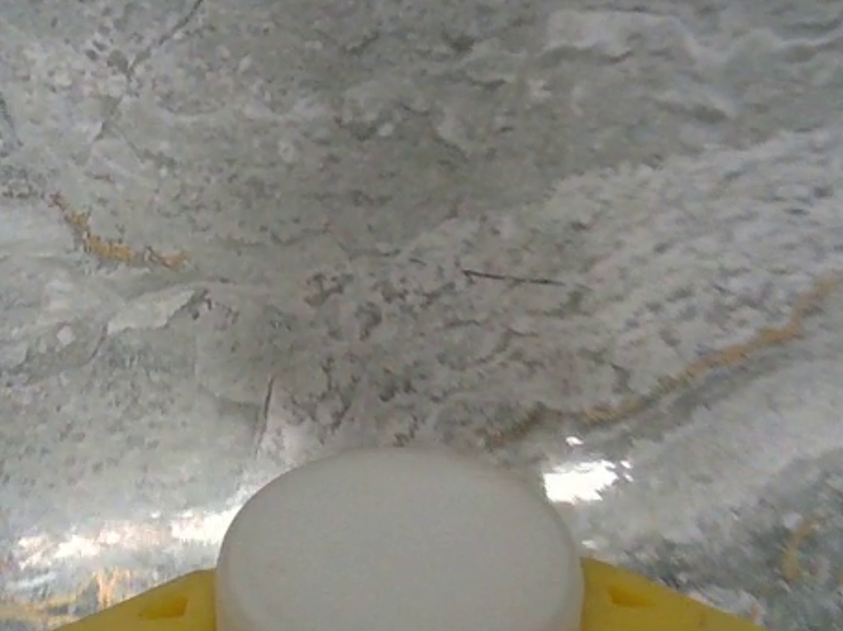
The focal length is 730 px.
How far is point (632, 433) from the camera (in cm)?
11.2
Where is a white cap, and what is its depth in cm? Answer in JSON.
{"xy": [401, 585], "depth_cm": 7.4}
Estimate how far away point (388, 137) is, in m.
0.097
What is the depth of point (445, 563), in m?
0.076
